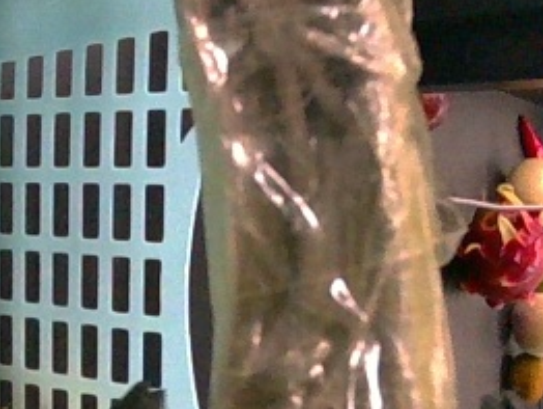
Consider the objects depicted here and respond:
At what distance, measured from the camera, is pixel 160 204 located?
0.31m

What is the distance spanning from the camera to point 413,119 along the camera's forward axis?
3.30 inches

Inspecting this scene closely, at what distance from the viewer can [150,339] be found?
314mm

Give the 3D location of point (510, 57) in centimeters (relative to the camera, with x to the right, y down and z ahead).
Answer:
(15.7, -9.6, 55.6)

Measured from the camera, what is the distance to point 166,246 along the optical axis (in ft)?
1.01

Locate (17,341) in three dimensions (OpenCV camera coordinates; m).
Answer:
(-0.107, 0.058, 0.342)

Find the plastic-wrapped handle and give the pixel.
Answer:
[303,167]

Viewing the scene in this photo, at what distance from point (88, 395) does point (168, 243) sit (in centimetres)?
7.4

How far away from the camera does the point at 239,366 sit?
82 mm

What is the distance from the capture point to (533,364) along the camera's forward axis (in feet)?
3.65

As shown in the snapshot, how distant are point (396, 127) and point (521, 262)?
2.882 ft

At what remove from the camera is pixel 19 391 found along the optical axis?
34.1 cm

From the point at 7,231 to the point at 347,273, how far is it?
0.950 ft

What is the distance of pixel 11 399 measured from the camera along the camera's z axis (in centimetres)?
34.6

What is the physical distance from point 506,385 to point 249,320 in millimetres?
1098
